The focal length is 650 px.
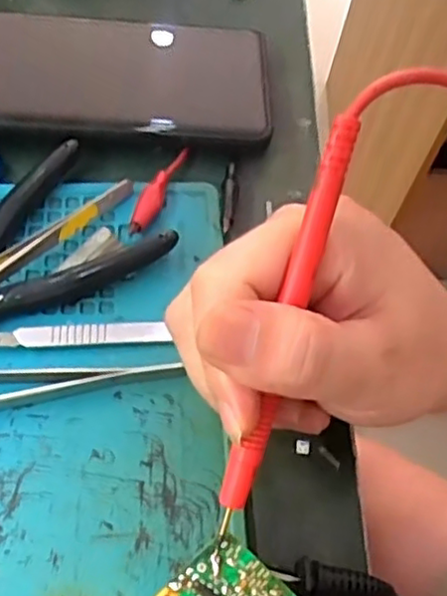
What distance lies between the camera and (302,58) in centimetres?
36.3

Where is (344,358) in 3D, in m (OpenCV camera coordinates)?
(0.033, 0.018, 0.185)

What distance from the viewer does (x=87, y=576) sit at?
21.2 centimetres

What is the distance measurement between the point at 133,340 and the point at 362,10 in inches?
41.97

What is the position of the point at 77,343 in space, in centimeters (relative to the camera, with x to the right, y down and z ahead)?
(-5.8, 1.9, 26.0)

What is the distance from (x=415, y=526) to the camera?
48.1 cm

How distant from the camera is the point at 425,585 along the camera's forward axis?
1.537 feet

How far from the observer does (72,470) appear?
0.764 ft

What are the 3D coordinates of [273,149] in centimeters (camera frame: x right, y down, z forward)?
(2.2, -6.7, 33.3)

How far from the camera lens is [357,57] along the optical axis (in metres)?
1.268

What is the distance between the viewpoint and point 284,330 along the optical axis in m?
0.178

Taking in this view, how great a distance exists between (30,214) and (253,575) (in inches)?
7.34

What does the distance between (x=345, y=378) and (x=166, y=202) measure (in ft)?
0.499

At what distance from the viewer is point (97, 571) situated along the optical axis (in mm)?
213

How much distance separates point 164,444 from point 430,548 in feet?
1.042

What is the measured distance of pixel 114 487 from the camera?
231 mm

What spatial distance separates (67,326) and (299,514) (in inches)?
4.63

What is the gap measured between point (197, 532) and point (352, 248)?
109mm
